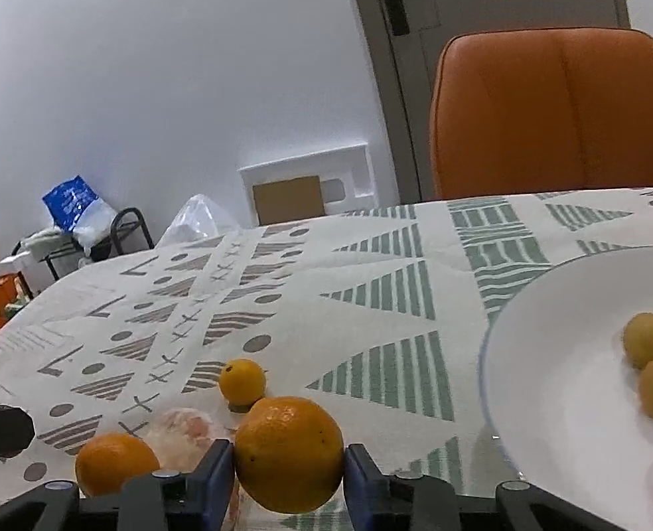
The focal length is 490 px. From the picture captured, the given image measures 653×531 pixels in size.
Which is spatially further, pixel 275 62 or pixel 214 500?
pixel 275 62

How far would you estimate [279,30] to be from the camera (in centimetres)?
152.5

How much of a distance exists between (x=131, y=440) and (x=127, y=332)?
0.582 ft

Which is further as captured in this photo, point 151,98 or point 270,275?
point 151,98

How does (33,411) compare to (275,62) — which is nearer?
(33,411)

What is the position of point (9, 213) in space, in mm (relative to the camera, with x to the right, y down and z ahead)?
(-1487, -297, 2004)

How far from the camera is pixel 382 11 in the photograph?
4.716ft

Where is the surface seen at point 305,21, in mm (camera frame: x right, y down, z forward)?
(-56, -811, 1499)

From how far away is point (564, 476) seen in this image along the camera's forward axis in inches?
6.13

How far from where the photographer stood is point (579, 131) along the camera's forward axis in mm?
644

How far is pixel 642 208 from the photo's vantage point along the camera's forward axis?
36.4cm

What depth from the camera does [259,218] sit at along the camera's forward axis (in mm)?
1763

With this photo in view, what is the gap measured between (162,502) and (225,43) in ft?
5.660

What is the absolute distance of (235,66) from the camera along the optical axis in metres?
1.601

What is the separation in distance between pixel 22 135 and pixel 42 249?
0.527m

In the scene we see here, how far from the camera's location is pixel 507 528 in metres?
0.074

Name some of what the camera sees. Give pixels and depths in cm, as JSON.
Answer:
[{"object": "white plate", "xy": [577, 460], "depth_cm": 16.7}]

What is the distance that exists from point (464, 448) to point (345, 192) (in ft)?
5.097
